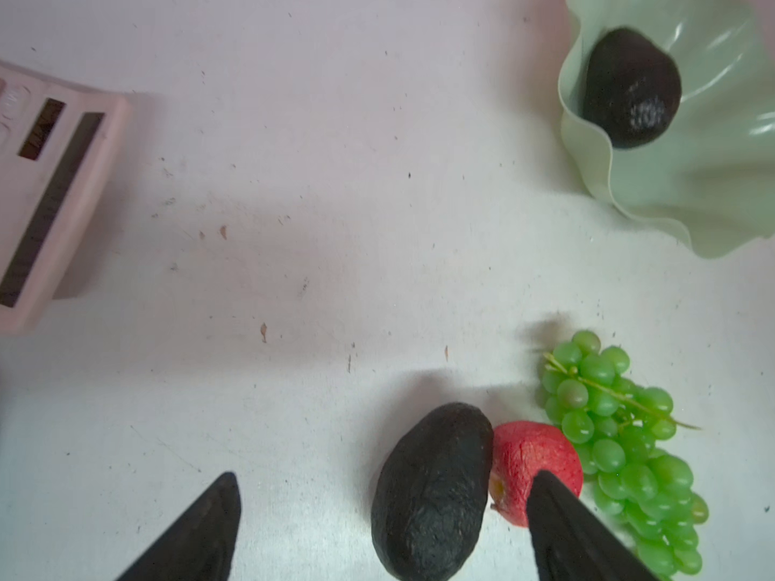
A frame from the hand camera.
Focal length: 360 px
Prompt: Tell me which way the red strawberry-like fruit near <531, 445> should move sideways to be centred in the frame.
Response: Left.

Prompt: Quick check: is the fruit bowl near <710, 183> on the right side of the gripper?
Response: Yep.

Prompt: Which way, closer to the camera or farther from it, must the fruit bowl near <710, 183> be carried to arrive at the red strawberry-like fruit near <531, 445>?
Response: Closer.

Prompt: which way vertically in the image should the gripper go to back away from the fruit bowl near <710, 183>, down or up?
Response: Down.

